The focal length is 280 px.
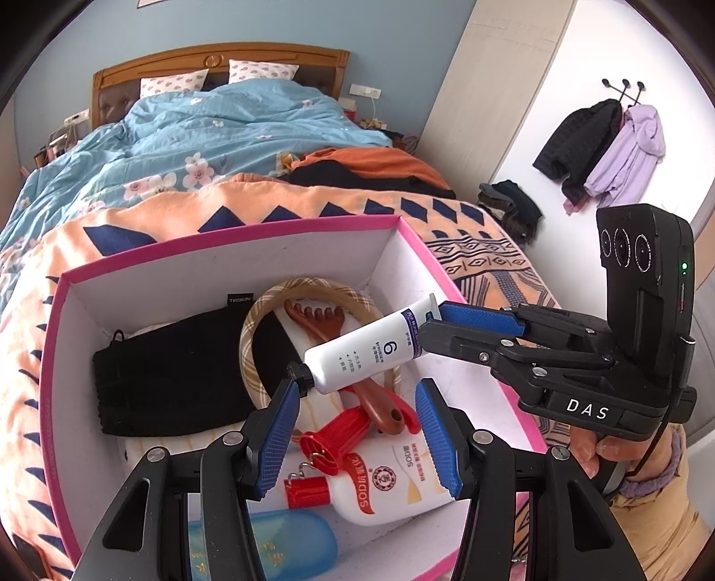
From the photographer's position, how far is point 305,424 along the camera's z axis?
196 mm

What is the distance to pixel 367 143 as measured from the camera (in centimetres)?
93.9

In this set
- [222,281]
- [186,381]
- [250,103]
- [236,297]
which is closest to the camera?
[186,381]

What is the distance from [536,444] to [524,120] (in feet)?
6.09

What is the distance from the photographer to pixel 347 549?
15.6 centimetres

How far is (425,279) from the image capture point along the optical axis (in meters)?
0.22

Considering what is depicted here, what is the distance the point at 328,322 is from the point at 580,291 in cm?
150.9

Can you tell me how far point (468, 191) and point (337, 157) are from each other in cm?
146.1

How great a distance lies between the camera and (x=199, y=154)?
54.5cm

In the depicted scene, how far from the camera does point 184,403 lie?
0.17 m

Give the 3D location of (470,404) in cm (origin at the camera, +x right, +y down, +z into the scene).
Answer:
(8.8, 7.0, 20.1)

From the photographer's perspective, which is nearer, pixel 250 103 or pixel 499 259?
pixel 499 259

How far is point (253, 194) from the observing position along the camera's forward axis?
0.37m

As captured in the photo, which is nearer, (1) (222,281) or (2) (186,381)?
(2) (186,381)

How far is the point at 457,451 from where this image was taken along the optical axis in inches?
2.83

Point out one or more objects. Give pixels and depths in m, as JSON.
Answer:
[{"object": "wooden comb", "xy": [322, 320], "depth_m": 0.255}, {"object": "pink box", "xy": [232, 243], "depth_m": 0.180}, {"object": "lotion bottle", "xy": [394, 487], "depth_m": 0.170}, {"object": "tube", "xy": [364, 354], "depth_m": 0.142}]

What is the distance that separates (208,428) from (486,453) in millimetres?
186

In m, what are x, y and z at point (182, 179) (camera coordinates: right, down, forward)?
(-0.399, -0.309, 0.473)
